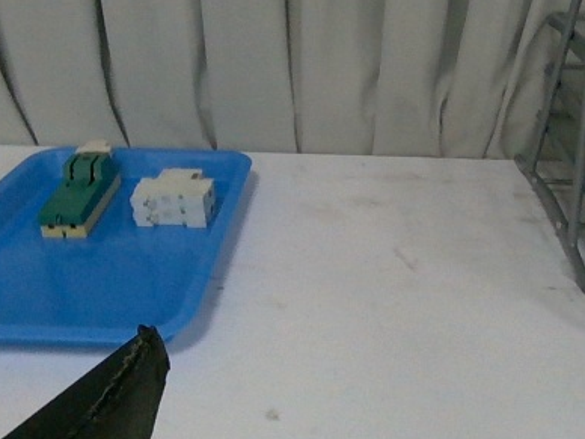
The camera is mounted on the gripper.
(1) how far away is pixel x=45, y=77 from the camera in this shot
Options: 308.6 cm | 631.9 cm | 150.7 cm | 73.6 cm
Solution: 73.6 cm
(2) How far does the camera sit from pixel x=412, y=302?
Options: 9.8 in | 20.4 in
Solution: 20.4 in
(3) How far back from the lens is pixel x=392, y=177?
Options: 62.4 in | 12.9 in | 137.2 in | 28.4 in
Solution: 28.4 in
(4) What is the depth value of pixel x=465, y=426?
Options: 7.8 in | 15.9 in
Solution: 15.9 in
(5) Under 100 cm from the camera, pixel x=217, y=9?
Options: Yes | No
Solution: Yes
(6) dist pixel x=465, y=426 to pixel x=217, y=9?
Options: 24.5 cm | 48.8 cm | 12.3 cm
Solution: 48.8 cm
